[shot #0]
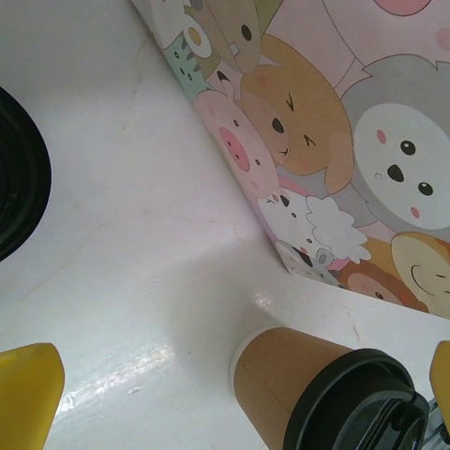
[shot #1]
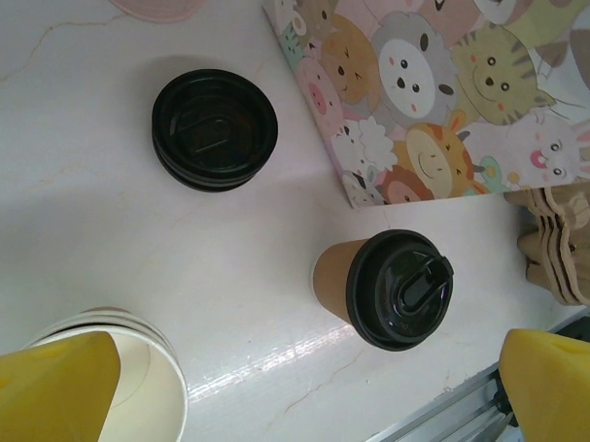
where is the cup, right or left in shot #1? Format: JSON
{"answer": "left"}
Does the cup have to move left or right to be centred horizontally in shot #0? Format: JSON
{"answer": "left"}
